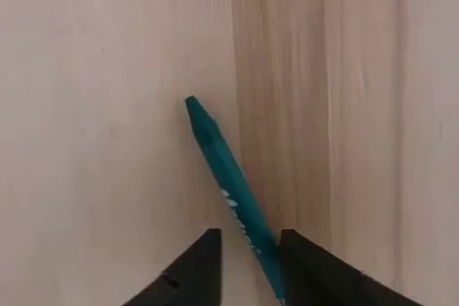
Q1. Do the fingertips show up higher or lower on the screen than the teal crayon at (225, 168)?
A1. lower

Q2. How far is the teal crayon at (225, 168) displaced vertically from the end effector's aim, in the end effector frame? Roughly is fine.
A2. 2 centimeters up

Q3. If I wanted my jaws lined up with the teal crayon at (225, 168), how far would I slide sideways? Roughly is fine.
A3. 1 centimeter left

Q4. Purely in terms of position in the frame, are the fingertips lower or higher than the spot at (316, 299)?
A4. higher

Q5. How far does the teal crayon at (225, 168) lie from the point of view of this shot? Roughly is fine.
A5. 11 centimeters

